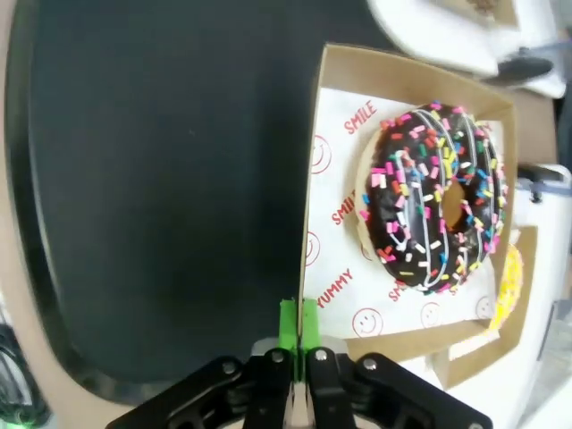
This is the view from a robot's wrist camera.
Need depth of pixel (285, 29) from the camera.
0.176 m
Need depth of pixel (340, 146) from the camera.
0.141 m
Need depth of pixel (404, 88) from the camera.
0.134 m
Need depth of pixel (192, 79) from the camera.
0.174 m
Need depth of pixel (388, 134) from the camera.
0.126 m
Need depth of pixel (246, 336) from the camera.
0.201 m
